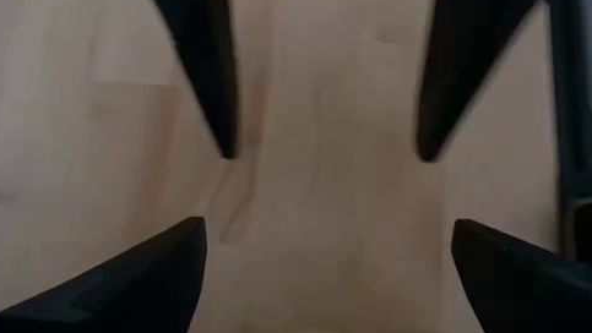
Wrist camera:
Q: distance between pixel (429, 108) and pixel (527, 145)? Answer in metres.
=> 0.123 metres
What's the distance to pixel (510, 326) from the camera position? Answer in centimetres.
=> 8.2 centimetres
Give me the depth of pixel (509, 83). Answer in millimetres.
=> 216 millimetres
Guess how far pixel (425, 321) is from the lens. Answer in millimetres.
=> 188 millimetres
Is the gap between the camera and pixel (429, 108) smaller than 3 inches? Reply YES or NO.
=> NO
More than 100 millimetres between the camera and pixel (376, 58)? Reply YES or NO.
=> YES
